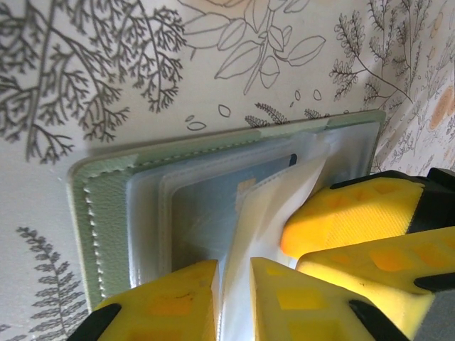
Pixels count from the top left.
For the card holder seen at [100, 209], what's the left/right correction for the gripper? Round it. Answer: left by 0.03 m
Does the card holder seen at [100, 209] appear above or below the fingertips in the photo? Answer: above
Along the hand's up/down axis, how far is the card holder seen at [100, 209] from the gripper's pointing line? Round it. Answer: up by 0.03 m
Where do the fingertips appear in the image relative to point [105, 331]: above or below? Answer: above
